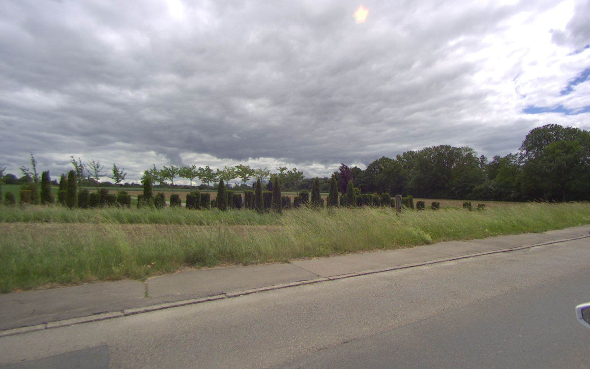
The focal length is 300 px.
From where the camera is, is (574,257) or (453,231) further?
(453,231)

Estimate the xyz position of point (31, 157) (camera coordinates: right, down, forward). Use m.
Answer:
(-23.52, -2.48, 26.74)

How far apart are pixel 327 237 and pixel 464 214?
257 inches

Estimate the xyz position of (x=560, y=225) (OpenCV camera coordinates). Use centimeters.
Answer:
(1264, 180, 1452)

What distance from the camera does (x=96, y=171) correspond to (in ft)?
89.5

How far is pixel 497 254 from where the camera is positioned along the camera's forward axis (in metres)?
7.85

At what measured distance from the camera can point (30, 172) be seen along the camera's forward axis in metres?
26.8

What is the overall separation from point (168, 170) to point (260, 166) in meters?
8.17

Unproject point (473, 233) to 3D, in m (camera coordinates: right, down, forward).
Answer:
(6.36, 1.61, 10.90)

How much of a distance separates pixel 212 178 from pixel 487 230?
22.3m

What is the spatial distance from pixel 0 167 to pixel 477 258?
119 feet

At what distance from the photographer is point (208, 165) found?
2706 cm

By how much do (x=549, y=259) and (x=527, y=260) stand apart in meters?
0.66

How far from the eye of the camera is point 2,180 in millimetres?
25382

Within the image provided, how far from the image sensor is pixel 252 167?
27670 millimetres

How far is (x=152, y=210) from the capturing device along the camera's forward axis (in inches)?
666

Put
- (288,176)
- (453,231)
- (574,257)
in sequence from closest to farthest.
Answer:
(574,257), (453,231), (288,176)

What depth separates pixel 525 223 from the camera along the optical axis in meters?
13.2

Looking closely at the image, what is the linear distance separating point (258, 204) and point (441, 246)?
12710 millimetres

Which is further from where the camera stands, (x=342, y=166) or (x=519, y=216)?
(x=342, y=166)

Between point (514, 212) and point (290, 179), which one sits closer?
point (514, 212)

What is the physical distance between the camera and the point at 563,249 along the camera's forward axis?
8.52 metres

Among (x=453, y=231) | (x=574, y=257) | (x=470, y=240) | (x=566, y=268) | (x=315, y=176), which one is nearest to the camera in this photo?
(x=566, y=268)
